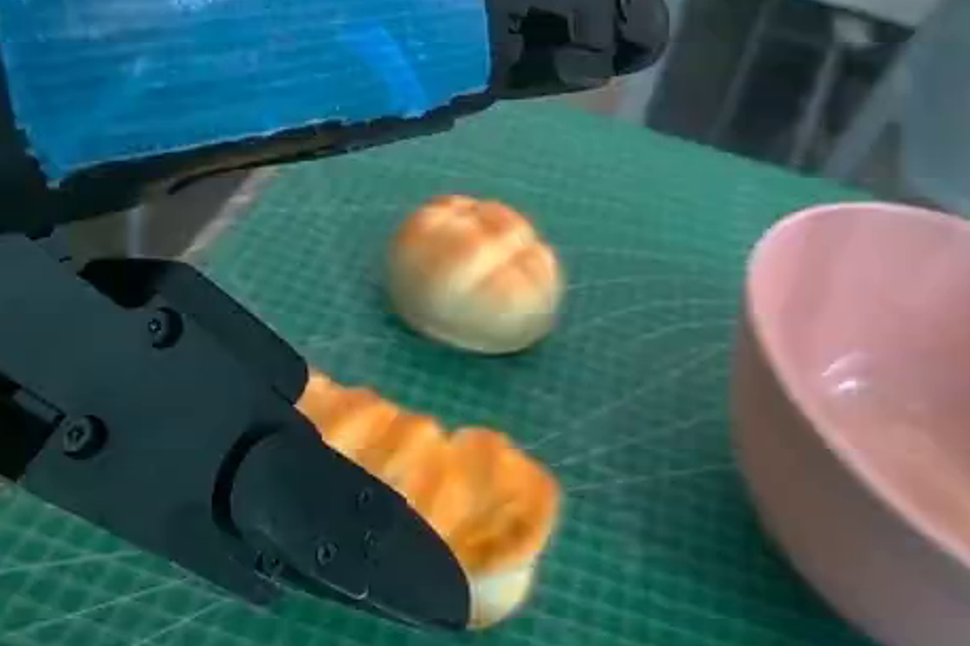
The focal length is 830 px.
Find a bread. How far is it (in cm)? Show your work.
Location: (473, 276)
Opposite edges: (389, 260), (562, 290)
Apparent span = √((562 − 389)² + (290 − 260)²) = 176 px
Physical span ≈ 7.5 cm
Depth = focal length × physical span ÷ apparent span = 830 × 7.5 ÷ 176 = 35.4 cm
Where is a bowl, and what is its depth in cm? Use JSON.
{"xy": [954, 405], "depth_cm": 36.2}
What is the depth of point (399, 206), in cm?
42.9
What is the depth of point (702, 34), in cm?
145.4
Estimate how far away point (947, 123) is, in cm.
106.0
